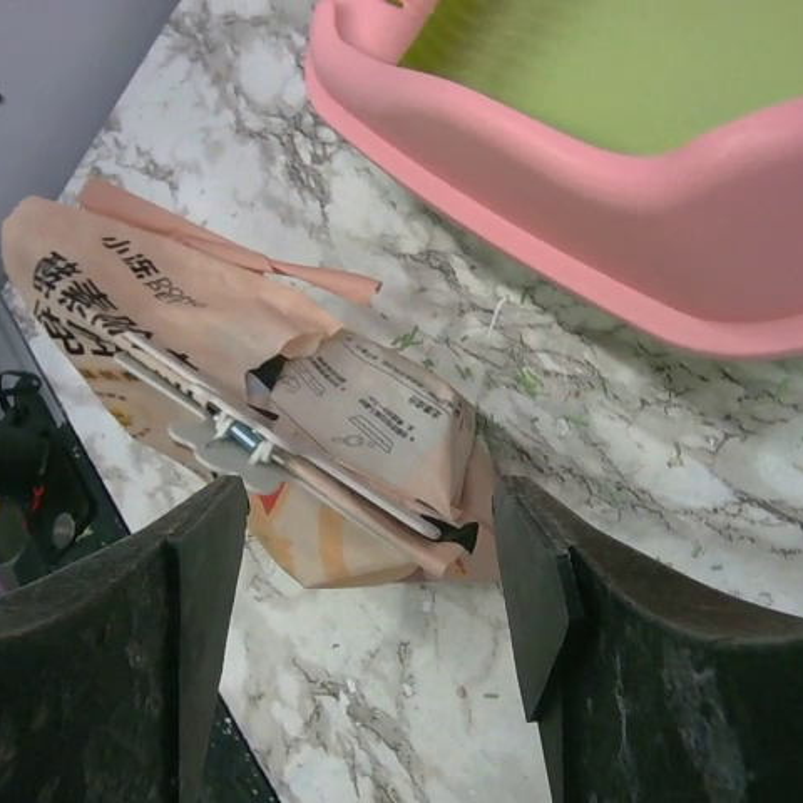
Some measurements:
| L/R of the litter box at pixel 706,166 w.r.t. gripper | Right |
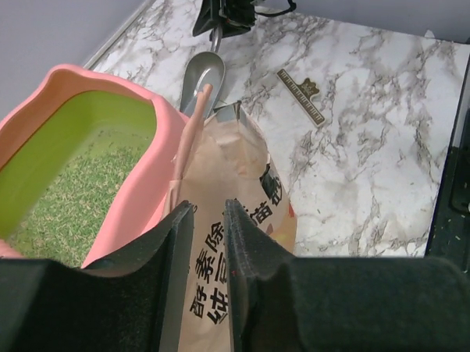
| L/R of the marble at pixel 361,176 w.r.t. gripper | Right |
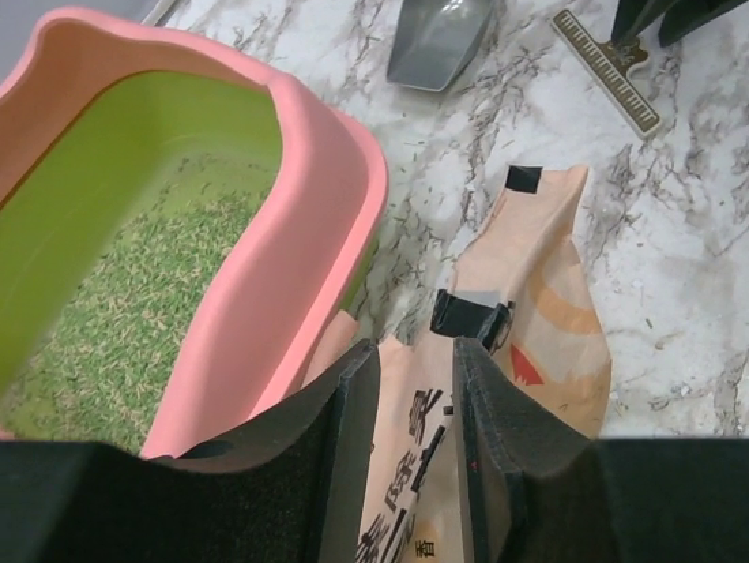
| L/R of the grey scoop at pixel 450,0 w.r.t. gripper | Right |
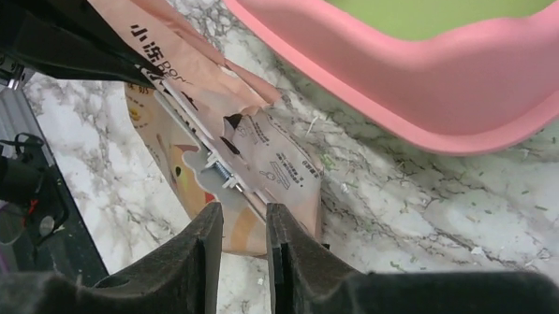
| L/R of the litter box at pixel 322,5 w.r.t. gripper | Right |
